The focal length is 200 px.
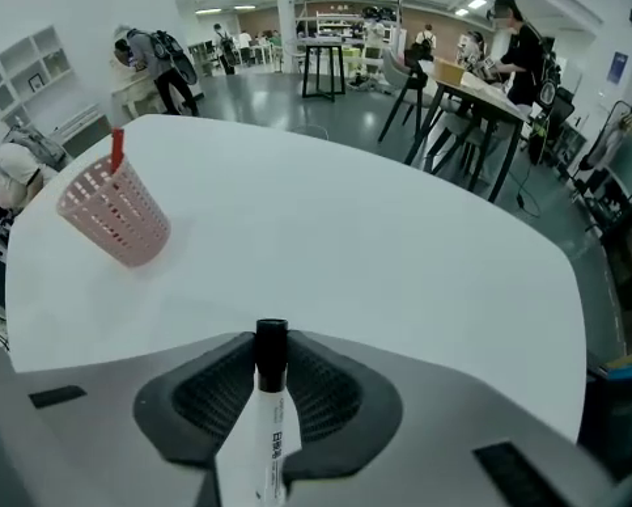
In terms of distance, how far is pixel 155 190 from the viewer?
0.762 feet

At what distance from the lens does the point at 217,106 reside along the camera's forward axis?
2248 mm

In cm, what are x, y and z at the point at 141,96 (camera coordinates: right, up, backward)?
(-218.5, 206.7, -147.1)

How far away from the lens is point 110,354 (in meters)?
0.120

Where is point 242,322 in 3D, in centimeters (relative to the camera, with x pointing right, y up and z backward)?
(-6.0, -6.1, -15.8)

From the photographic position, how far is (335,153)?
0.945 ft

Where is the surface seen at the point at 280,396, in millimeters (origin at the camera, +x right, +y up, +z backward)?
(-22, -107, -132)

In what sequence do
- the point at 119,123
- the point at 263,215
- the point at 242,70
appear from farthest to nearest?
the point at 242,70
the point at 119,123
the point at 263,215

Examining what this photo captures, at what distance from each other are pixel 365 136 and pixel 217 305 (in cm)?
208.0

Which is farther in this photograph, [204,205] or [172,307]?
[204,205]

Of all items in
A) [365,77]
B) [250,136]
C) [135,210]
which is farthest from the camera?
[365,77]

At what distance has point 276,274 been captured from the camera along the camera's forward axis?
0.184 meters

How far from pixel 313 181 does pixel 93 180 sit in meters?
0.267

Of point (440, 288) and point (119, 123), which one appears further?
point (119, 123)

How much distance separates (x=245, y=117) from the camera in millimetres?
2002

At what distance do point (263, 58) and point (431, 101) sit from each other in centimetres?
418.0

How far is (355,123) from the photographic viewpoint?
192.3 cm

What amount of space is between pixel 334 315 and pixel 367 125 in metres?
2.326

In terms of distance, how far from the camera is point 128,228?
132 mm

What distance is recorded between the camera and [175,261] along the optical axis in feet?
0.588

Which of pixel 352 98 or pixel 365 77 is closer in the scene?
pixel 352 98

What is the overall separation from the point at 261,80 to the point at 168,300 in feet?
14.838

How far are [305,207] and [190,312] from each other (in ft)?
0.546
